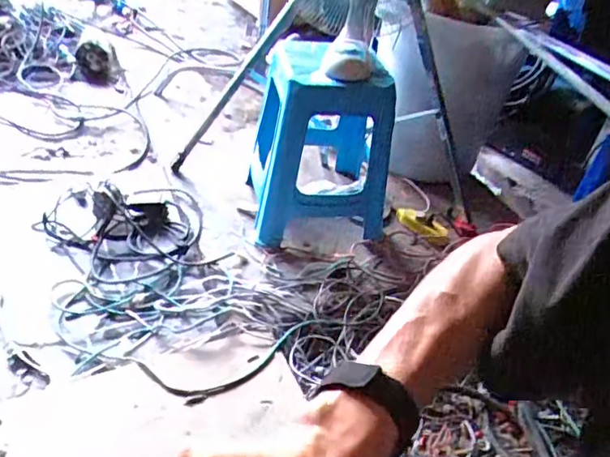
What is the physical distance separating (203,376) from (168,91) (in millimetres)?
1504

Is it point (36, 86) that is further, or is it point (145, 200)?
point (36, 86)

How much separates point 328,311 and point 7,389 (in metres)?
0.734

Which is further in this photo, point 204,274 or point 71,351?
point 204,274

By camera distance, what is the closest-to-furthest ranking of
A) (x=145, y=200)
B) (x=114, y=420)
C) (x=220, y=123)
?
(x=114, y=420) → (x=145, y=200) → (x=220, y=123)

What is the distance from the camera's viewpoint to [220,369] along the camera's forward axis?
49.03 inches

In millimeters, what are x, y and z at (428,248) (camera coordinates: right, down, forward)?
(357, 57, 1628)

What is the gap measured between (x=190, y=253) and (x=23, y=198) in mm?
615

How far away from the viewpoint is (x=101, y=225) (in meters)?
1.620

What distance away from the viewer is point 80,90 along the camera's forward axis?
2.333 m

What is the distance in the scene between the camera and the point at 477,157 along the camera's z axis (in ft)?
6.577

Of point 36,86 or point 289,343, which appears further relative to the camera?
point 36,86

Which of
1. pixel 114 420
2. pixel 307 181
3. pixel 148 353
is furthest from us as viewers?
pixel 307 181

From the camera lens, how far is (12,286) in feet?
4.574

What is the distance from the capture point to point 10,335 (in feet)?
4.219

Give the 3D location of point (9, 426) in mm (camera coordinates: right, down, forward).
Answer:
(-581, 390, 1110)

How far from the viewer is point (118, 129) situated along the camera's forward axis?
2.083m

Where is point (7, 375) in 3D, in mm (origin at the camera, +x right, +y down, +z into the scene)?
(-634, 314, 1204)

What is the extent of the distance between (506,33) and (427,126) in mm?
339

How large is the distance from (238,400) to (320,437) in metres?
0.904

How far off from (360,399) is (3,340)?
118.8cm

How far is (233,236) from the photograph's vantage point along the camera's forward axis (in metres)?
1.585

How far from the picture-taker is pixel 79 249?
1.546 m
